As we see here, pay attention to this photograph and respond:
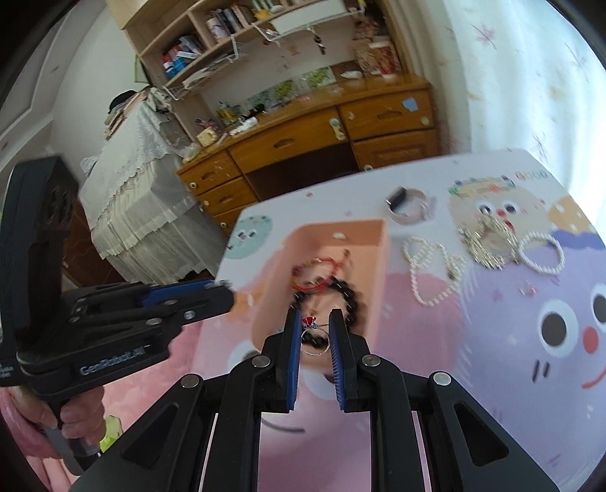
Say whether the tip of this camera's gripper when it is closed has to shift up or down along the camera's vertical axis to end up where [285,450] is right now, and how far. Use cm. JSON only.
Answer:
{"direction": "down", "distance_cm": 16.3}

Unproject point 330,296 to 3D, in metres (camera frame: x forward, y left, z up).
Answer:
(0.286, -0.020, -0.043)

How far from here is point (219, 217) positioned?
3.976 feet

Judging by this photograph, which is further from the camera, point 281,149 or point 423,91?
point 281,149

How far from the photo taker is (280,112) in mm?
830

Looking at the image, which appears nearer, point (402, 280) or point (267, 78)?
point (402, 280)

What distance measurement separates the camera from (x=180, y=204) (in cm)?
112.9

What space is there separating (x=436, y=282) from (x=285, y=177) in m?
0.914

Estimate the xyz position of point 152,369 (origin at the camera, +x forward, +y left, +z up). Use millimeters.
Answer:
(501, 462, -313)

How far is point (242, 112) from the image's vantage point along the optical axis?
1.201 meters

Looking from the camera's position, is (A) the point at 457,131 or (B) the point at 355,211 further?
(A) the point at 457,131

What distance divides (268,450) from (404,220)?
0.337 m

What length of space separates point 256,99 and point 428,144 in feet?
3.355

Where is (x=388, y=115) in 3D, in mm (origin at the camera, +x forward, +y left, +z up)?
(677, -263, 513)

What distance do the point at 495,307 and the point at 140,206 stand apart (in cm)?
154.3

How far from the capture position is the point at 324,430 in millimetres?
190

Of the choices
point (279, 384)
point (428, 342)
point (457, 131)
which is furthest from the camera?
point (457, 131)

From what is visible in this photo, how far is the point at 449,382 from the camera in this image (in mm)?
63

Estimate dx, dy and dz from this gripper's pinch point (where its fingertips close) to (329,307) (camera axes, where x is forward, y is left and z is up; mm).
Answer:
(148, -18, -19)

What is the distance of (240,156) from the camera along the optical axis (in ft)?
2.963

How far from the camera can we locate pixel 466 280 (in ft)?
0.742

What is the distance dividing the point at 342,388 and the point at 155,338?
7.9cm

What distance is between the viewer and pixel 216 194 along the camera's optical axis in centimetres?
108.7

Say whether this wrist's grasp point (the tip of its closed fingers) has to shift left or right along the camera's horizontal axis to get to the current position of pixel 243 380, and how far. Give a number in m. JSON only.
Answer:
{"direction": "left", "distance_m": 0.025}

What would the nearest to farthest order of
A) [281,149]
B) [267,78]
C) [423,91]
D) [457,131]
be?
[457,131] → [423,91] → [281,149] → [267,78]

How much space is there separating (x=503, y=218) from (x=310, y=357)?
0.318m

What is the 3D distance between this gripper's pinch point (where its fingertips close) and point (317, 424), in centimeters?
14.6
